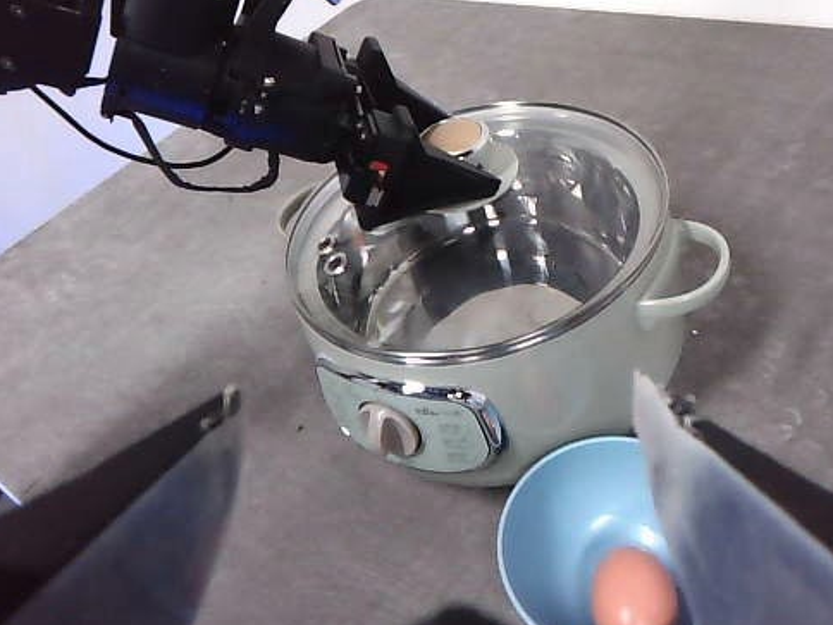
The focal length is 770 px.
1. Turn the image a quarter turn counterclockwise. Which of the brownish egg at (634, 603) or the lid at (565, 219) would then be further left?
The lid.
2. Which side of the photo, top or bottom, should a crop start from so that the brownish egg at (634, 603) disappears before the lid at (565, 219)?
Bottom.
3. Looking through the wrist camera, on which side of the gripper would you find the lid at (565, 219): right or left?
Right.
